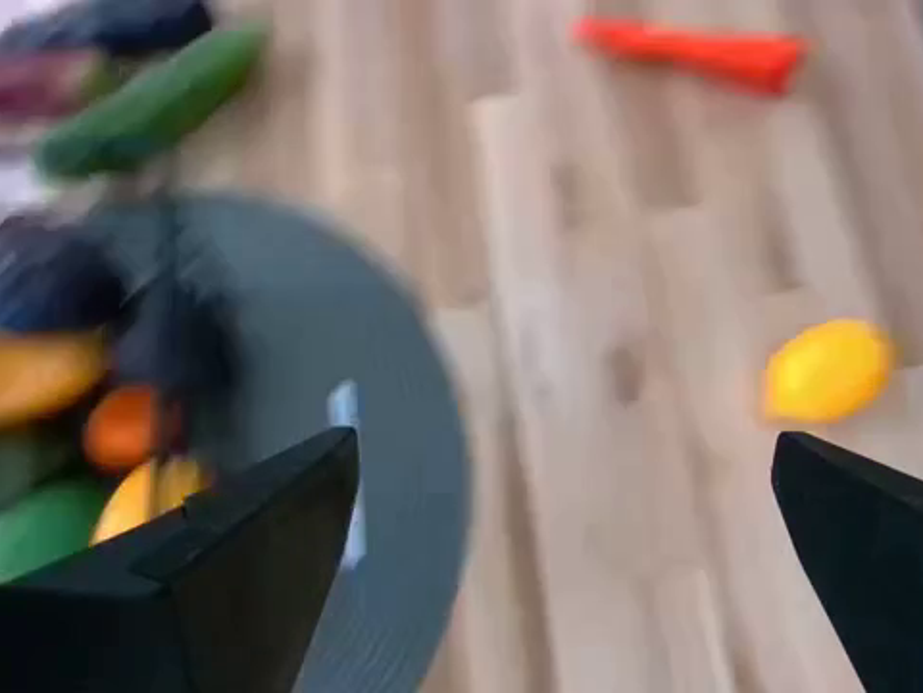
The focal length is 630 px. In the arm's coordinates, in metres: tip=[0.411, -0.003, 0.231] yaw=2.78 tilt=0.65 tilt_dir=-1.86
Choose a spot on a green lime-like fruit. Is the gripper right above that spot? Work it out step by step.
Green lime-like fruit: pixel (39, 532)
Going straight down, the gripper lands at: (568, 519)
Gap right in the image ≈ -0.259 m
Gap up in the image ≈ -0.008 m
Image right, in the arm's axes = (cos(yaw), sin(yaw)) = (cos(2.78), sin(2.78)) = (-0.935, 0.354)
Image up, in the arm's axes = (-sin(yaw), cos(yaw)) = (-0.354, -0.935)
Move = gap right × image right + gap up × image up = -0.259 × (-0.935, 0.354) + (-0.008) × (-0.354, -0.935) = (0.245, -0.084) m
Goal = tip + move = (0.411, -0.003) + (0.245, -0.084) = (0.656, -0.087) m
Distance to move = √(0.245² + (-0.084)²) = 0.259 m
Lined up (within 0.02 m)? 0.259 ≥ 0.02, so no
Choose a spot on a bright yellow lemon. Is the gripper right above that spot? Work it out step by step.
Bright yellow lemon: pixel (829, 368)
Going straight down, the gripper lands at: (568, 519)
Gap right in the image ≈ 0.135 m
Gap up in the image ≈ 0.071 m
Image right, in the arm's axes = (cos(yaw), sin(yaw)) = (cos(2.78), sin(2.78)) = (-0.935, 0.354)
Image up, in the arm's axes = (-sin(yaw), cos(yaw)) = (-0.354, -0.935)
Move = gap right × image right + gap up × image up = 0.135 × (-0.935, 0.354) + 0.071 × (-0.354, -0.935) = (-0.151, -0.019) m
Goal = tip + move = (0.411, -0.003) + (-0.151, -0.019) = (0.260, -0.022) m
Distance to move = √((-0.151)² + (-0.019)²) = 0.152 m
Lined up (within 0.02 m)? 0.152 ≥ 0.02, so no
